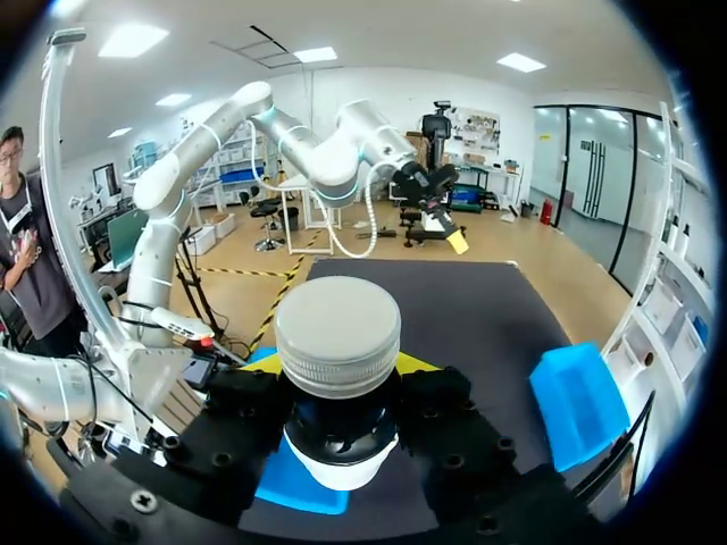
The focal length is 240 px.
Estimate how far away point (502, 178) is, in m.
3.84
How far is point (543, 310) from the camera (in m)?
0.49
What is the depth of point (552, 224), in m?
3.16
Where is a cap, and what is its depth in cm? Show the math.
Position in the image: (336, 323)
Edges: (276, 337), (399, 337)
Apparent span = 399 - 276 = 123 px
Actual span: about 3.9 cm
Distance from the camera = focal length * actual span / apparent span = 240 * 3.9 / 123 = 7.6 cm
